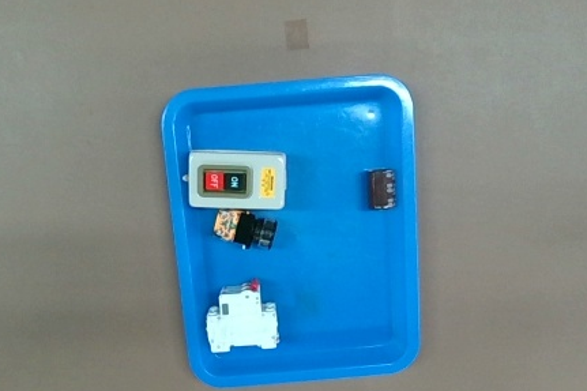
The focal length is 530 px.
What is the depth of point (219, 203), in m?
0.542
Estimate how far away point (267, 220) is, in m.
0.578
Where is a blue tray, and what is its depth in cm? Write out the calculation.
Pixel: (339, 271)
Edges: (284, 81), (308, 379)
Size in the image = sqrt((308 - 284)**2 + (379 - 81)**2) = 299 px
True size ~ 32.9 cm
Depth = focal length * true size / size in the image = 530 * 32.9 / 299 = 58.3 cm
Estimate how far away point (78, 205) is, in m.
0.592
